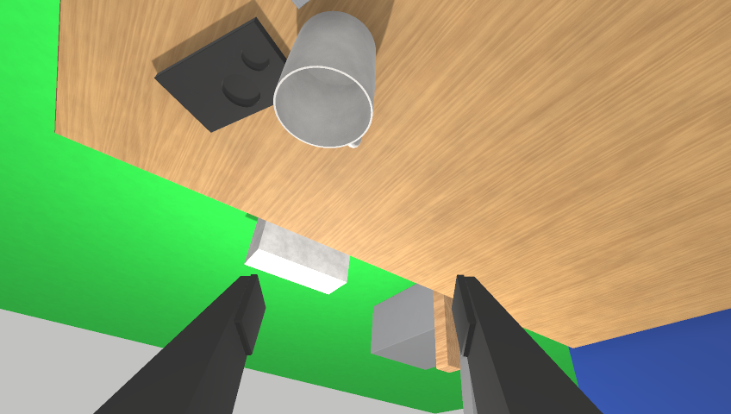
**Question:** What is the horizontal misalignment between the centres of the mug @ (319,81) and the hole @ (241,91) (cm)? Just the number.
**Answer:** 12.2

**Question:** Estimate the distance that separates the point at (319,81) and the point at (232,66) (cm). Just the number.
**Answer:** 9.4

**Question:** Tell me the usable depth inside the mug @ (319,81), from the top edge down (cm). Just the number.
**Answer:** 9.8

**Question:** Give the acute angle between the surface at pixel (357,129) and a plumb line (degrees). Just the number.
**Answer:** 0

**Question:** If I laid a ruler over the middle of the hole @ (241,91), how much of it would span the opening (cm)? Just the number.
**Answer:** 4.4

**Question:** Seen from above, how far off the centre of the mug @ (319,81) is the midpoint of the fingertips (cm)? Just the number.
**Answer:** 10.6

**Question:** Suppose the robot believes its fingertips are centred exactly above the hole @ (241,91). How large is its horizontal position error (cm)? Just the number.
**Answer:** 21.5

